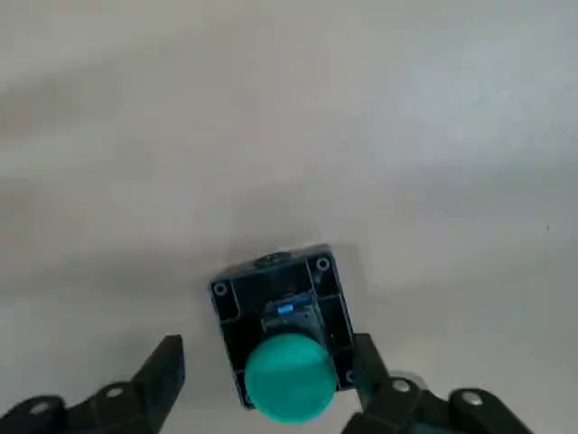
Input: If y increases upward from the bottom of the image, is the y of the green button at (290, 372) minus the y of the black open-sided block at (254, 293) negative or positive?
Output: negative
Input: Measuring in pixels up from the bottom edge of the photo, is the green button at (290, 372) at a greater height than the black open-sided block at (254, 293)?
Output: no
